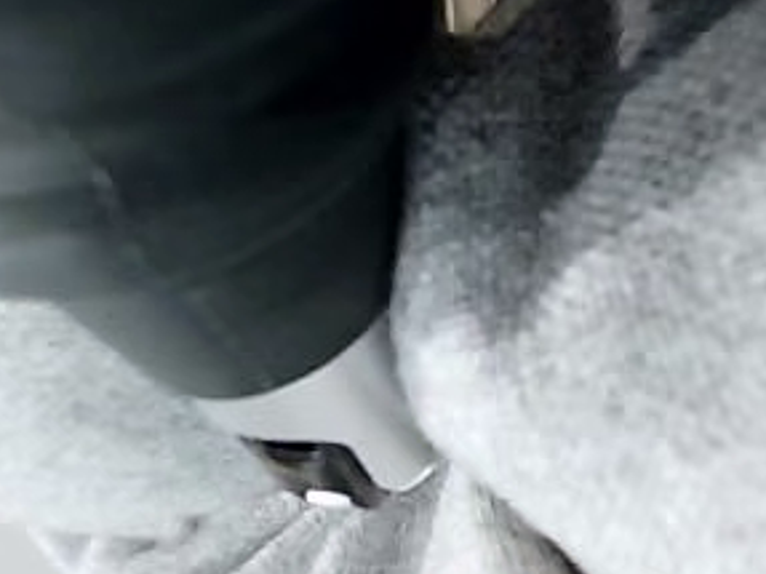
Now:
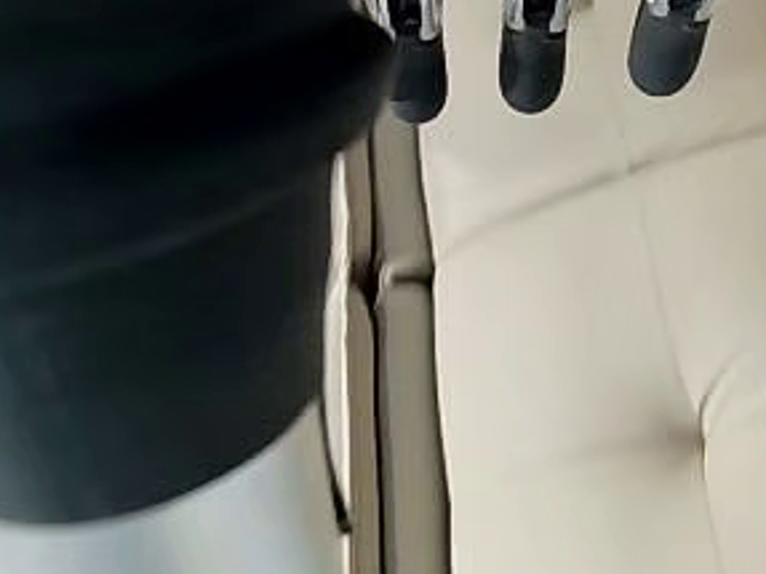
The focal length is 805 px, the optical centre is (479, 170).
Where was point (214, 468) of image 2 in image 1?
on the gripper
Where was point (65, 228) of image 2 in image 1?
on the gripper
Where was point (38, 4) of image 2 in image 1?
on the gripper
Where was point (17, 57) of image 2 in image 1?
on the gripper
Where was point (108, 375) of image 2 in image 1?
on the gripper
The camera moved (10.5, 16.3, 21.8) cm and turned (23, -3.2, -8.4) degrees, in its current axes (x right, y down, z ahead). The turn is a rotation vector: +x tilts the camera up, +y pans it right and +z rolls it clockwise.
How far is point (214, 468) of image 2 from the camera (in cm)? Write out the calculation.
Match in image 1: it moves with the camera, so can't triangulate
Depth ≈ 6.2 cm
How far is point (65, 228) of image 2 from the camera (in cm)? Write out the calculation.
Match in image 1: it moves with the camera, so can't triangulate
Depth ≈ 4.7 cm
